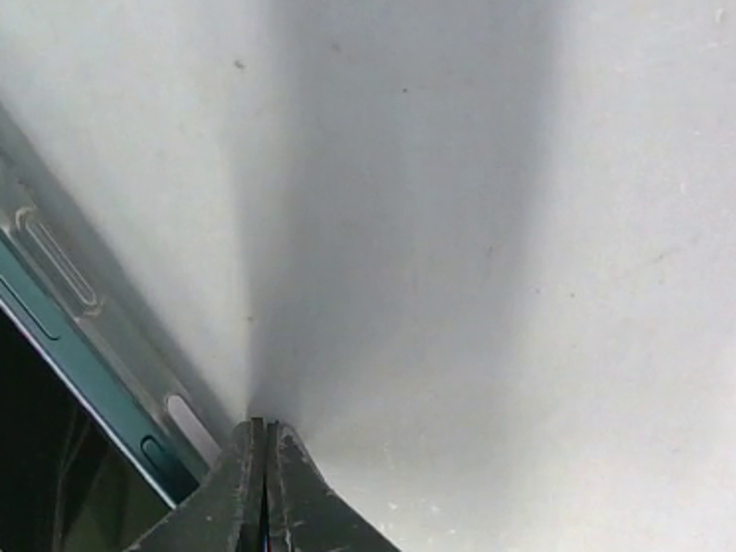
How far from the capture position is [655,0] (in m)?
0.100

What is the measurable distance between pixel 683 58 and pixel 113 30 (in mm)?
77

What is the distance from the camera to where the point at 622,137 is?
0.355 feet

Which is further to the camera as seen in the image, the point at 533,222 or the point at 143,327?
the point at 143,327

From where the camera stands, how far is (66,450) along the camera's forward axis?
135 mm

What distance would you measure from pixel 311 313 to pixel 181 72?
4.3 cm

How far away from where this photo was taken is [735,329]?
118mm

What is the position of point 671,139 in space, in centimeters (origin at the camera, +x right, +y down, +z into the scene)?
(3.9, -1.7, 10.7)

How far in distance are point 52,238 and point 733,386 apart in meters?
0.112

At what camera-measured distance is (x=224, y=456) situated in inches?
4.74

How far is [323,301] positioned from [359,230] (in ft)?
0.048

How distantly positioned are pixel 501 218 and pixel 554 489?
0.176 feet

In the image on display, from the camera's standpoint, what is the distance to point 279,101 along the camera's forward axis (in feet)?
0.373

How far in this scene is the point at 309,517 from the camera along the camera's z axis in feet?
0.312

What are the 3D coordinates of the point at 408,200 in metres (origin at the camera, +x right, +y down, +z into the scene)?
(0.006, -0.011, 0.118)

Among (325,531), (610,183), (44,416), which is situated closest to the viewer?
(325,531)

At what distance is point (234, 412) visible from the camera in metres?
0.145

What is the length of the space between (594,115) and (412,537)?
88 mm

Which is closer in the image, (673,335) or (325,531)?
(325,531)

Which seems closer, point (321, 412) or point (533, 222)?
point (533, 222)

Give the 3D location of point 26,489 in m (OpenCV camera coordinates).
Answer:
(-0.069, 0.043, 0.147)

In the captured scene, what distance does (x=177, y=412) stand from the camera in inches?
5.37

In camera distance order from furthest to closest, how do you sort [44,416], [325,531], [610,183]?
[44,416] > [610,183] > [325,531]
